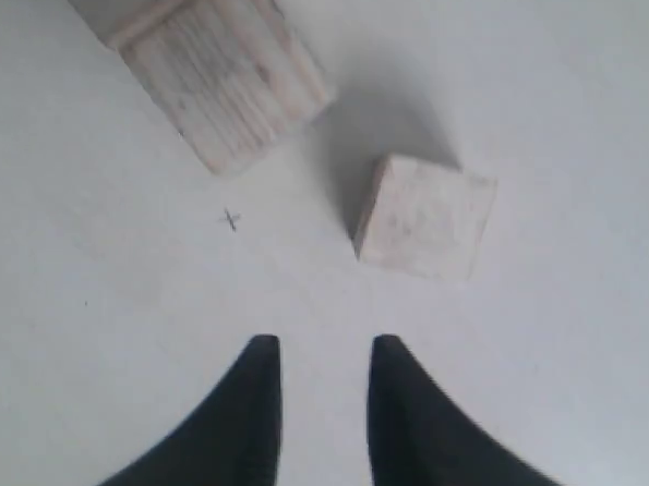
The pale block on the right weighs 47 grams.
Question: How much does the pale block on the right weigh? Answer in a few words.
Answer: 47 grams

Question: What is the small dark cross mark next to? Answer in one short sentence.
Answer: The cross mark is on the surface next to the wooden blocks.

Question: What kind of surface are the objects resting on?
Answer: A plain white surface

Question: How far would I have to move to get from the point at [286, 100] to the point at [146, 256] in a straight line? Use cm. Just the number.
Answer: 10.0

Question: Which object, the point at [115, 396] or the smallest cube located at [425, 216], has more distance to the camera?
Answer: point at [115, 396]

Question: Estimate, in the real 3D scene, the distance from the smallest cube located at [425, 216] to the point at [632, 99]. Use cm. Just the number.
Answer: 10.6

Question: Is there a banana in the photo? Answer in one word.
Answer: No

